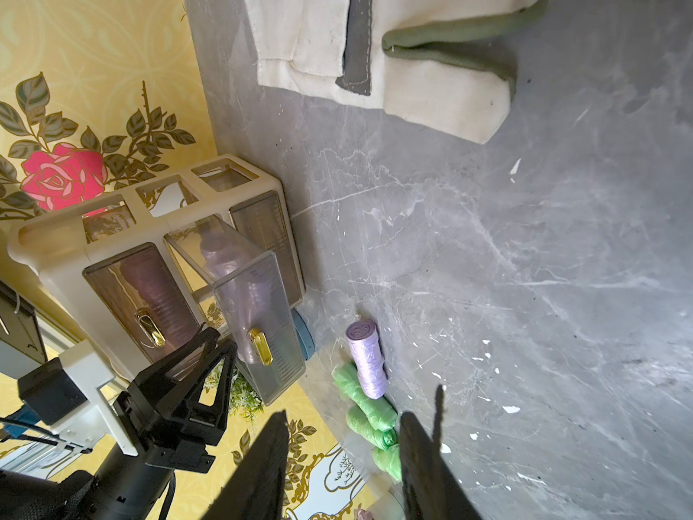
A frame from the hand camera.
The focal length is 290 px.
In the approach direction, what's the distance between the fingertips and the green roll near (377,408)? [inches] Answer in a sentence.
The forward distance from the fingertips along the gripper's axis to the green roll near (377,408) is 8.9 inches.
Is the green roll near (377,408) further left than the gripper is? Reply YES or NO.
NO
